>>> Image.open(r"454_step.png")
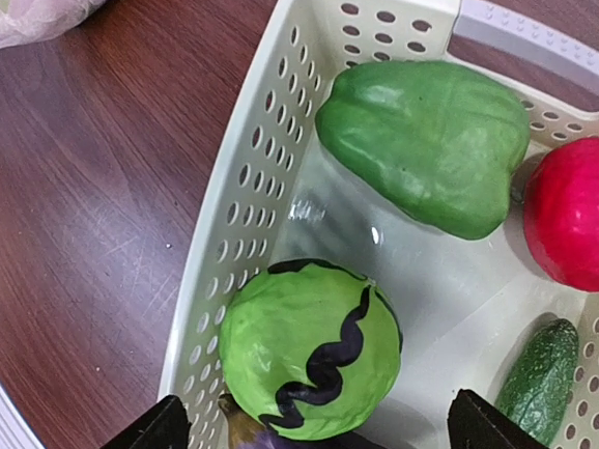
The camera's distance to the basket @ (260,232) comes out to 16.5 cm.
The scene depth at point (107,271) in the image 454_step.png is 21.9 cm.
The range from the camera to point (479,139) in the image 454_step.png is 11.2 cm.
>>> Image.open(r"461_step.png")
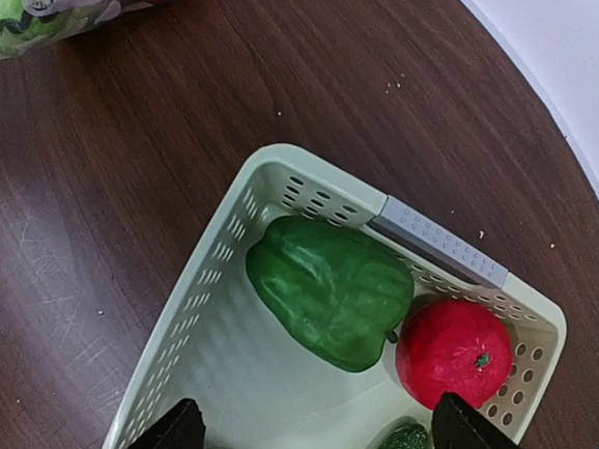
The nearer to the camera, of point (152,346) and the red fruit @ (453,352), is point (152,346).
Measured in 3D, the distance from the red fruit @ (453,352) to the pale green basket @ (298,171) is 12.8 cm.
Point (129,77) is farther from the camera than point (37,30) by 7.8 cm.
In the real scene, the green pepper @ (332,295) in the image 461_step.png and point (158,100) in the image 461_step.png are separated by 19.1 cm, point to point.
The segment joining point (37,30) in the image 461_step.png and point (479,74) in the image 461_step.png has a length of 35.6 cm.
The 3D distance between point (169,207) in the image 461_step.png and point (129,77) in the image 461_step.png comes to 11.3 cm.
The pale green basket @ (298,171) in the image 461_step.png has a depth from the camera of 15.8 cm.
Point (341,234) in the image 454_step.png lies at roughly 19.0 cm from the camera.
